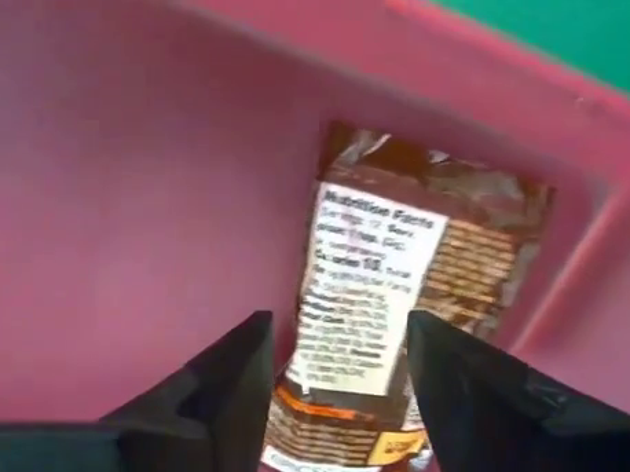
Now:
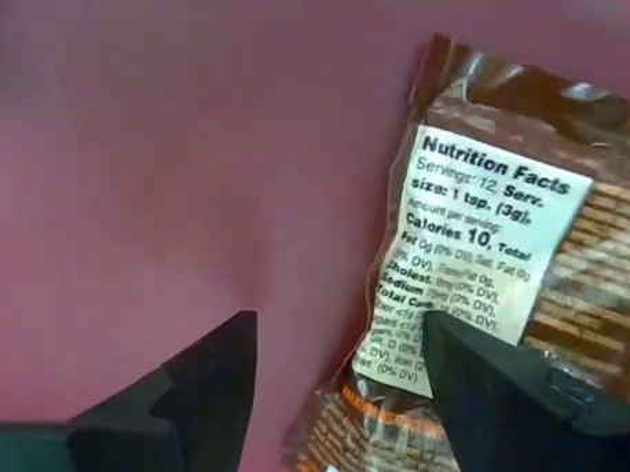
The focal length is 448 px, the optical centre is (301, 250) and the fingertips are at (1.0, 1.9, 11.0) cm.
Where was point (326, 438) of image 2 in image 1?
[269, 426]
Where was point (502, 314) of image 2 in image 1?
[393, 319]
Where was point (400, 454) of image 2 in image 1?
[324, 435]
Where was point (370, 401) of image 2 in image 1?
[297, 398]
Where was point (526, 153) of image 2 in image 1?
[401, 200]
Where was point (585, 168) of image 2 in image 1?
[441, 209]
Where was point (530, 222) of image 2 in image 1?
[408, 250]
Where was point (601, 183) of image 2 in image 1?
[453, 220]
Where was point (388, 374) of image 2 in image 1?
[313, 379]
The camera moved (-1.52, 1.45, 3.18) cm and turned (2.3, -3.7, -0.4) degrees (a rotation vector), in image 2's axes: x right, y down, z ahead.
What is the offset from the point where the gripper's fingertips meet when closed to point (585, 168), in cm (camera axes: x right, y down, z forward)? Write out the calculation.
Match in image 1: (441, 209)
Lens distortion: small
Corrected for the turn = (441, 209) rotated by (-2.3, 3.7, 0.4) degrees = (473, 227)
Shift in x = 473 - 585 = -112 px
Pixels from centre = 473 - 301 = 172 px
Depth = (focal length * move right - pixels from centre * move ahead) / shift = (448 * (-1.52) - 172 * 3.18) / (-112) = (-680.96 - 546.96) / (-112) = -1227.92 / (-112) = 11.0 cm
Right of the camera = (x - centre x) * depth / focal length = (585 - 301) * 11.0 / 448 = 7.0 cm
Down from the camera = (y - centre y) * depth / focal length = (168 - 250) * 11.0 / 448 = -2.0 cm
From the fingertips = (right, down, depth) - fingertips = (7.0, -2.0, 11.0) - (1.0, 1.9, 11.0) = (6.0, -3.9, 0.0) cm
Between the fingers? no
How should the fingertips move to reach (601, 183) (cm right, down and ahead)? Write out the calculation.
Match in image 1: (453, 220)
Lens distortion: small
Corrected for the turn = (453, 220) rotated by (-2.3, 3.7, 0.4) degrees = (486, 239)
Shift in x = 486 - 601 = -115 px
Pixels from centre = 486 - 301 = 185 px
Depth = (focal length * move right - pixels from centre * move ahead) / shift = (448 * (-1.52) - 185 * 3.18) / (-115) = (-680.96 - 588.3) / (-115) = -1269.26 / (-115) = 11.0 cm
Right of the camera = (x - centre x) * depth / focal length = (601 - 301) * 11.0 / 448 = 7.4 cm
Down from the camera = (y - centre y) * depth / focal length = (183 - 250) * 11.0 / 448 = -1.6 cm
From the fingertips = (right, down, depth) - fingertips = (7.4, -1.6, 11.0) - (1.0, 1.9, 11.0) = (6.4, -3.5, 0.0) cm
Between the fingers? no
